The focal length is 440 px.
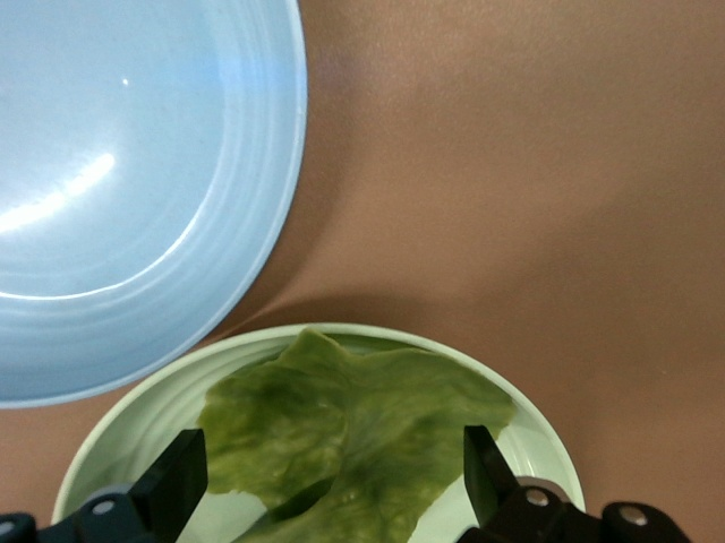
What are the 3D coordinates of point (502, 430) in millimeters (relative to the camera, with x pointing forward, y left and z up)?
(168, -53, -61)

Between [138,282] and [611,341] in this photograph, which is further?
[611,341]

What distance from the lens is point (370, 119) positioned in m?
0.151

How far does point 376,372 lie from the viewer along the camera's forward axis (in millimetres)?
153

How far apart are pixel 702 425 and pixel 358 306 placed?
15.7cm

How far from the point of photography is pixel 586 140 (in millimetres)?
156

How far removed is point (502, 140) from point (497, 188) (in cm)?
1.7

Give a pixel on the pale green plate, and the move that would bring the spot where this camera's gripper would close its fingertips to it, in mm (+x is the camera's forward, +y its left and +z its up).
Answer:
(532,413), offset (-12, -69, 11)

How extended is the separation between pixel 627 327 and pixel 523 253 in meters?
0.054

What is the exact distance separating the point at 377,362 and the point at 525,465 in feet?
0.264

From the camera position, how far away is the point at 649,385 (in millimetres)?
180

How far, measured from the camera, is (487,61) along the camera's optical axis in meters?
0.149

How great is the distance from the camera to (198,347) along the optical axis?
0.541 ft

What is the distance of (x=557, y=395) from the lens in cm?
17.9

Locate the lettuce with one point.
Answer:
(351, 436)

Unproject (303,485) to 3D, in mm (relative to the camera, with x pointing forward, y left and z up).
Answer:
(173, 25, -85)

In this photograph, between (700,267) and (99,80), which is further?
(700,267)

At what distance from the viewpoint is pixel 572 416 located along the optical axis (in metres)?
0.182
